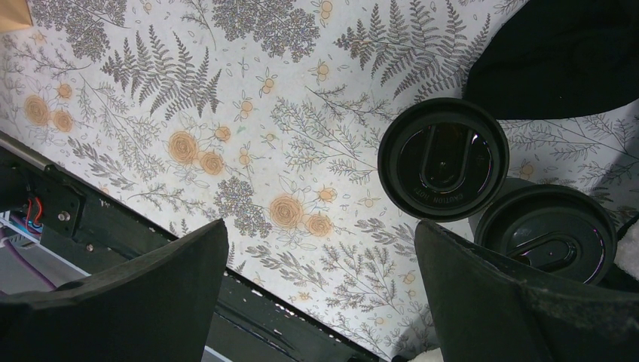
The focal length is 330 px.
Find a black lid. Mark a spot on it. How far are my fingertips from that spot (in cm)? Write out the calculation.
Where the fingertips would meet: at (320, 225), depth ≈ 14.9 cm
Black lid: at (442, 158), depth ≈ 22.0 cm
Forward = object depth - fingertip depth = 22.0 - 14.9 = 7.1 cm
Right of the fingertips ≈ 8.2 cm
Down from the fingertips ≈ -3.6 cm
Total distance = sqrt(forward^2 + right^2 + down^2) = sqrt(7.1^2 + 8.2^2 + (-3.6)^2) = 11.4 cm
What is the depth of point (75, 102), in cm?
40.9
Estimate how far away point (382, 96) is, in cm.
33.2
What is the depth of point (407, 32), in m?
0.31
